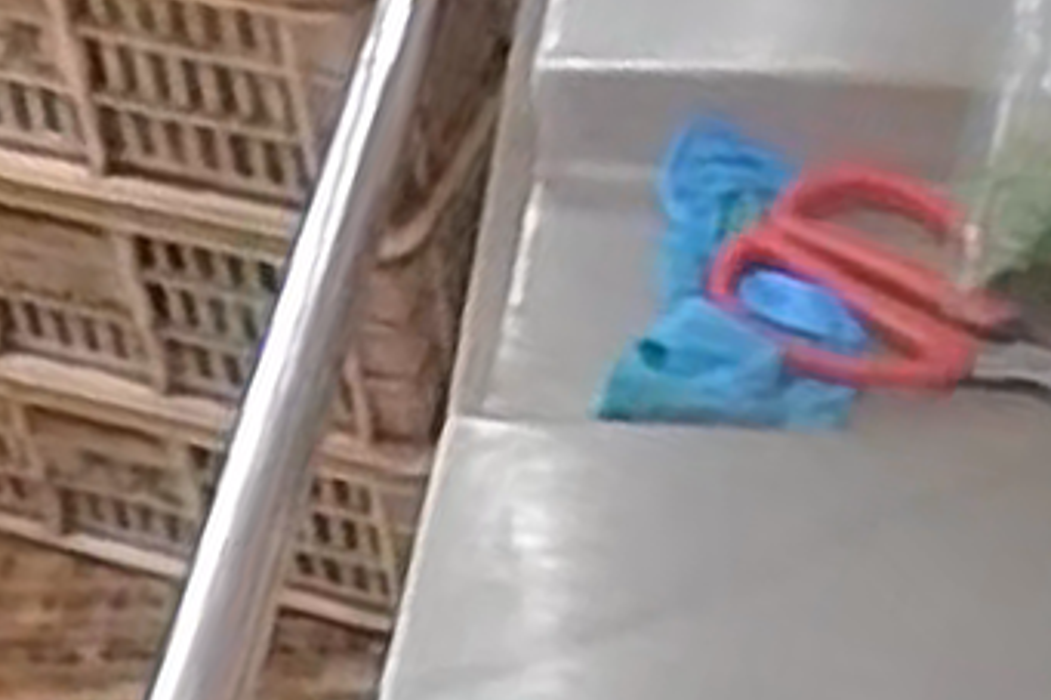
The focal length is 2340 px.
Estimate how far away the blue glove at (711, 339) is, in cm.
71.8
